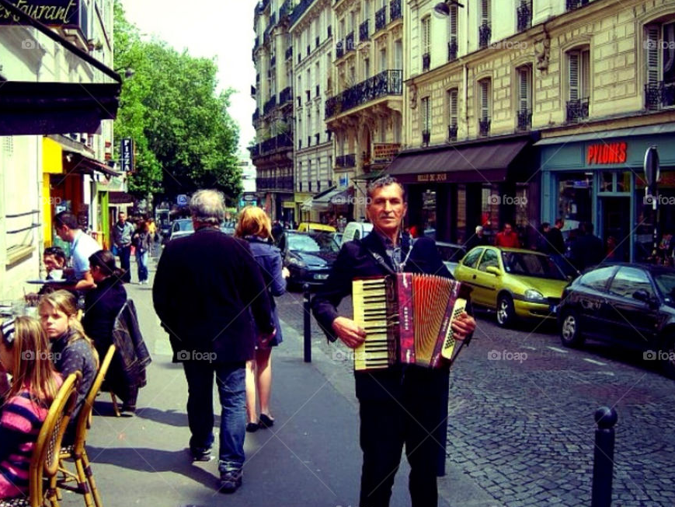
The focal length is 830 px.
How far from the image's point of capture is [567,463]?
6.49m

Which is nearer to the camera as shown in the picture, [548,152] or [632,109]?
[632,109]

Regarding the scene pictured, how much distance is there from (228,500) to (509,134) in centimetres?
2213

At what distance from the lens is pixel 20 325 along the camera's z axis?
13.7ft

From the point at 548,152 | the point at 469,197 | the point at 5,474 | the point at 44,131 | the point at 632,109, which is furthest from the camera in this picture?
the point at 469,197

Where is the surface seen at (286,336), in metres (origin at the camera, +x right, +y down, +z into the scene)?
(-0.81, 1.31, 13.19)

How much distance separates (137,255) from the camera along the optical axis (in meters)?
23.1

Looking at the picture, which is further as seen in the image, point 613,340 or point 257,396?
point 613,340

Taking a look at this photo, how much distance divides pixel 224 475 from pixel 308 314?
4.40 m

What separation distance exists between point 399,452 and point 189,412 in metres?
2.19

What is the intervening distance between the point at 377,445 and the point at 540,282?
37.7ft

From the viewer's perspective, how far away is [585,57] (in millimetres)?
22591

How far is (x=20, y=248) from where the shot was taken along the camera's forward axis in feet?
44.5

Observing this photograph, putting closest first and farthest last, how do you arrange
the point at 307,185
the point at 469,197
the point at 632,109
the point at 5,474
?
the point at 5,474 < the point at 632,109 < the point at 469,197 < the point at 307,185

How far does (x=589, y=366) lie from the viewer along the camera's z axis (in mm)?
11255

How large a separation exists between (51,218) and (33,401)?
15451mm

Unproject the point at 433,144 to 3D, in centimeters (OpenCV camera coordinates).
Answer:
(377, -427, 3247)

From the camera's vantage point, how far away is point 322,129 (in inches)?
2077

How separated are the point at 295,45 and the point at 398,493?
57725 millimetres

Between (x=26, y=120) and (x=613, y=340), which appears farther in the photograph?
(x=613, y=340)

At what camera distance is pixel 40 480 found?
405 centimetres

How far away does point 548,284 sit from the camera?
15.3 meters

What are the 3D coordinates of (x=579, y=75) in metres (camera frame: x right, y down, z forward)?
(6.68, -4.89, 22.86)
